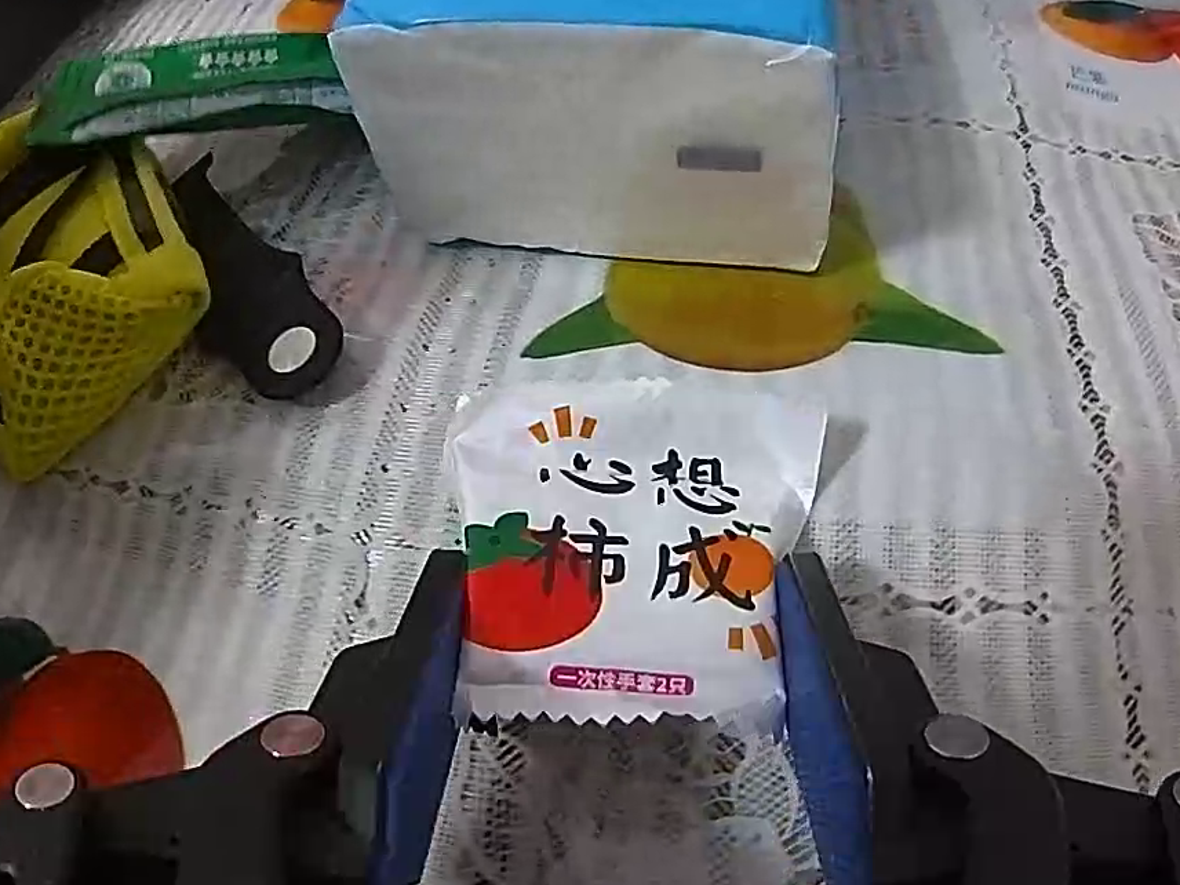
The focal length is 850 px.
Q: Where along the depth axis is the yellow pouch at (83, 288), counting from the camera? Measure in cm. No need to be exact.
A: Its depth is about 14 centimeters.
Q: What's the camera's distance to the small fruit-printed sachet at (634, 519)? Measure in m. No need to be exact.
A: I'd say 0.12 meters.
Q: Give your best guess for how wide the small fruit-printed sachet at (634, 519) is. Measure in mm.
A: It's about 44 millimeters across.
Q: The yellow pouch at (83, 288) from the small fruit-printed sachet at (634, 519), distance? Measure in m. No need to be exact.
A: Just about 0.11 meters.
